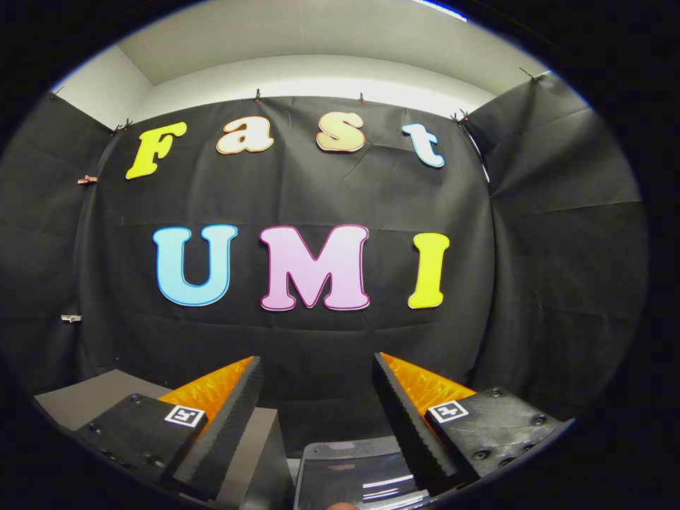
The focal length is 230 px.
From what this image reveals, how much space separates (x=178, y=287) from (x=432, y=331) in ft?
2.832

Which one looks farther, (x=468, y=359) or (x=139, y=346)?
(x=468, y=359)

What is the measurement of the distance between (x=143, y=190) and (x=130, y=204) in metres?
0.086

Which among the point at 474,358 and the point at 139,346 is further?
the point at 474,358

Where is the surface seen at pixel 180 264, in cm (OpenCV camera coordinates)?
(-50.9, 3.4, 60.2)

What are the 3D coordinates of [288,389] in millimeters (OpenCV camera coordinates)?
(-152, 497, 595)

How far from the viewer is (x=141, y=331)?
1.793ft

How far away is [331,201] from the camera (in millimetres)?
700

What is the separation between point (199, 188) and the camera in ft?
2.103

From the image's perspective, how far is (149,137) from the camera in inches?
24.11

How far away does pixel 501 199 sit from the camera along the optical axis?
2.631ft

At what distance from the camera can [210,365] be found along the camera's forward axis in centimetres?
57.6

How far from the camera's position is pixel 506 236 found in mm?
772

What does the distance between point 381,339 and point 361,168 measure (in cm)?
65.3

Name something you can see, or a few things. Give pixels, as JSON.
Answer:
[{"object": "washing machine", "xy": [353, 467]}]

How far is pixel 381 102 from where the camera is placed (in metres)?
0.840

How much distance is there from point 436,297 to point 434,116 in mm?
1004
